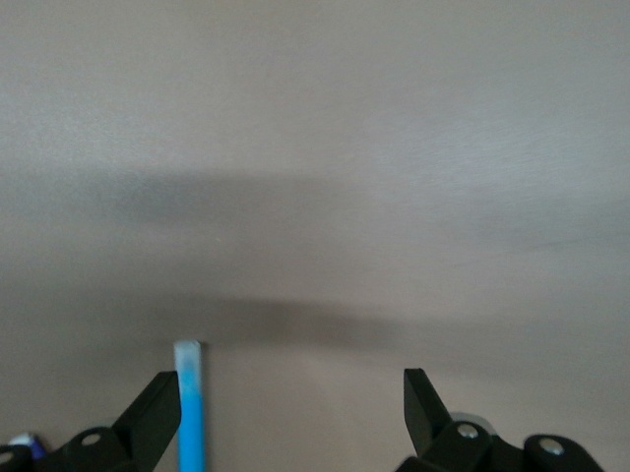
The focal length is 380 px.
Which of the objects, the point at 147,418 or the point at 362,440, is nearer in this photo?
the point at 147,418

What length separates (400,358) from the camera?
0.800 ft

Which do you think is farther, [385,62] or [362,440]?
[362,440]

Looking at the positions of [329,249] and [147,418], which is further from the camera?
[329,249]

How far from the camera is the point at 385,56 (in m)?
0.219

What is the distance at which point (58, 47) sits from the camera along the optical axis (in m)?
0.225

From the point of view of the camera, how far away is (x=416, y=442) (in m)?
0.130

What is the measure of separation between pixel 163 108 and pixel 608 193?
27.1 centimetres

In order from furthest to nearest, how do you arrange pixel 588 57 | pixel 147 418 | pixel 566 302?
pixel 566 302 > pixel 588 57 > pixel 147 418

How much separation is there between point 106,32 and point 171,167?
86 millimetres

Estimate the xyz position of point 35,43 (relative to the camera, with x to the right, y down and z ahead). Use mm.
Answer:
(-168, -116, 225)

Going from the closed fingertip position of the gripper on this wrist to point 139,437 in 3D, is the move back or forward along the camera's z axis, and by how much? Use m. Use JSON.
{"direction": "back", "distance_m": 0.048}

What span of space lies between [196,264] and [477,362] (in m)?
0.190

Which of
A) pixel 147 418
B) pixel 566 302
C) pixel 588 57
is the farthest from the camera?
pixel 566 302

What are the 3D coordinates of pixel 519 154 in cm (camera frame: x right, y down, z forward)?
(11.9, -4.9, 22.3)

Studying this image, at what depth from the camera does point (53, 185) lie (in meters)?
0.237

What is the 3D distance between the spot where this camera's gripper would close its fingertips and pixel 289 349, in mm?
83

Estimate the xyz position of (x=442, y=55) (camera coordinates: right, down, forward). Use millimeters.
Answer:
(72, -105, 217)

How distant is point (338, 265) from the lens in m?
0.237

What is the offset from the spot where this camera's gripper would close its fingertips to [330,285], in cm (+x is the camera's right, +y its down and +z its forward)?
(1.9, -3.0, 7.5)

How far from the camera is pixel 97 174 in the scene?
23.5 centimetres

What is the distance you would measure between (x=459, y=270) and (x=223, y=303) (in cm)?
14.9

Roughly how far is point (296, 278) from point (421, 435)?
13.2 centimetres

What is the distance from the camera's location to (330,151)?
22.8cm

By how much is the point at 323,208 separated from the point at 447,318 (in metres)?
0.104

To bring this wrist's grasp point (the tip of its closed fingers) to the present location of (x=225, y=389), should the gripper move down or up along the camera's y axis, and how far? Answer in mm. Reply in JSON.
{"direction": "down", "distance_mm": 41}

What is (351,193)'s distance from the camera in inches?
9.07
